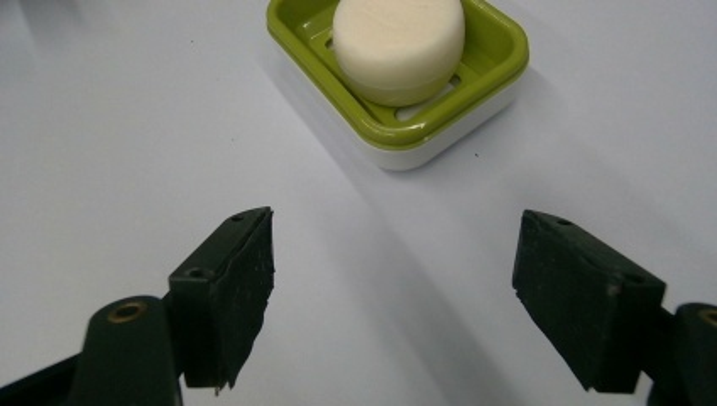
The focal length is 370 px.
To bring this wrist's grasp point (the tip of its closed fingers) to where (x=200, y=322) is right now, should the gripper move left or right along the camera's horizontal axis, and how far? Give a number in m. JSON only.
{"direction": "left", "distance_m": 0.036}

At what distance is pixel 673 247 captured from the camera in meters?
0.154

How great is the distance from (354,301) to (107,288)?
0.441ft

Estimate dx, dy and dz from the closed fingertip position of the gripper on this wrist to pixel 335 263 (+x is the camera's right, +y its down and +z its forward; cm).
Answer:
(-2.0, 2.3, 6.5)

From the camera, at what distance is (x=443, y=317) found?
15.9 cm

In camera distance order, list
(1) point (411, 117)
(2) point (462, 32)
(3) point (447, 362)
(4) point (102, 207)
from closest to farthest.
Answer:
(3) point (447, 362) < (2) point (462, 32) < (1) point (411, 117) < (4) point (102, 207)

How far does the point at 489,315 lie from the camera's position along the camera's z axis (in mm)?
155

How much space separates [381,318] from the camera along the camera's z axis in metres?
0.163

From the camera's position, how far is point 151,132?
0.767 feet

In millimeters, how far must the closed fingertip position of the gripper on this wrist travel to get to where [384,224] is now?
69

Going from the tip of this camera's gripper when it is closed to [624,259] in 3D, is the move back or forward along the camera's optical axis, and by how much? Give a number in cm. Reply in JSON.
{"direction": "back", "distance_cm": 4.2}

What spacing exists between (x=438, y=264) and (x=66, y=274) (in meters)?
0.202

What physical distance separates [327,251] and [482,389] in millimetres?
89

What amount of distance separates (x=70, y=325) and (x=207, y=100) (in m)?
0.147

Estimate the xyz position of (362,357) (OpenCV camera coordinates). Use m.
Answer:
(0.002, 0.067, 0.158)

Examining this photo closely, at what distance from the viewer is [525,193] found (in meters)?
0.175

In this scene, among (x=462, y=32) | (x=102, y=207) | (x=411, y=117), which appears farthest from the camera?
(x=102, y=207)

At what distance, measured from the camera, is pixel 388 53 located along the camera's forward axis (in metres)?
0.167

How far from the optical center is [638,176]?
169 millimetres

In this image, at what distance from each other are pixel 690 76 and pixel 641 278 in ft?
0.604

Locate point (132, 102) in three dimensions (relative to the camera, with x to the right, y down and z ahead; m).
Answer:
(-0.153, -0.068, 0.248)

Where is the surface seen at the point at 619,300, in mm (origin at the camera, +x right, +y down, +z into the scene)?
(46, 17, 64)

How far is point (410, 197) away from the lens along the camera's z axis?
18.4 centimetres

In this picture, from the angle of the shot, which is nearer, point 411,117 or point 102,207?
point 411,117

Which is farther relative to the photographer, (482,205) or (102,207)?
(102,207)

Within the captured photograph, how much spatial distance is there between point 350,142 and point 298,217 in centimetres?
5.0

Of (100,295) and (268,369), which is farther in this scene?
(100,295)
